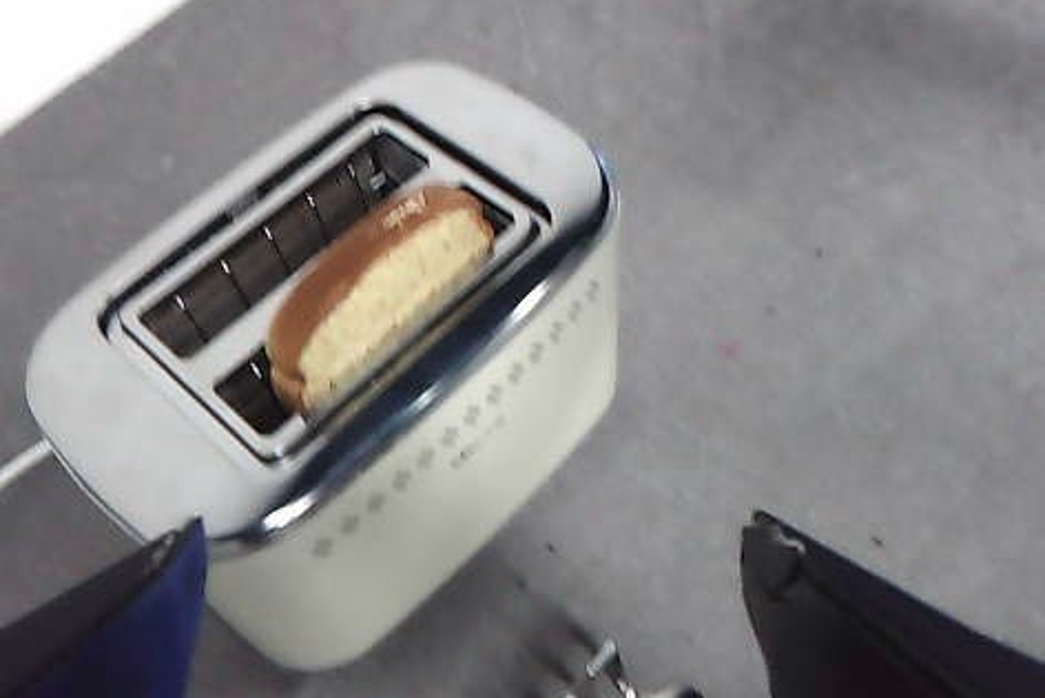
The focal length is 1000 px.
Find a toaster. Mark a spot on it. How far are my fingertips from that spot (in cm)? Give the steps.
Where the fingertips would meet: at (476, 550), depth ≈ 13.3 cm
Toaster: at (339, 512), depth ≈ 38.4 cm
Ahead = object depth − fingertip depth = 38.4 − 13.3 = 25.1 cm
Right of the fingertips ≈ -5.2 cm
Down from the fingertips ≈ 3.7 cm
Distance = √(ahead² + right² + down²) = √(25.1² + (-5.2)² + 3.7²) = 25.9 cm
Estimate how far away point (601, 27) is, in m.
0.75
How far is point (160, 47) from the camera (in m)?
0.79
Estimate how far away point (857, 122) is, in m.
0.67
